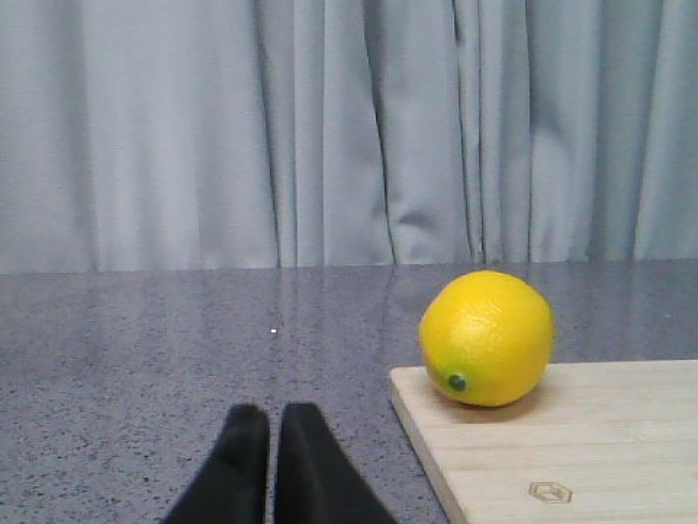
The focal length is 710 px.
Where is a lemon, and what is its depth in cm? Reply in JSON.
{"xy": [485, 327], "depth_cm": 35.8}
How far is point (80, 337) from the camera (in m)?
0.561
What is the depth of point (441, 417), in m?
0.373
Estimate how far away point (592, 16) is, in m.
0.715
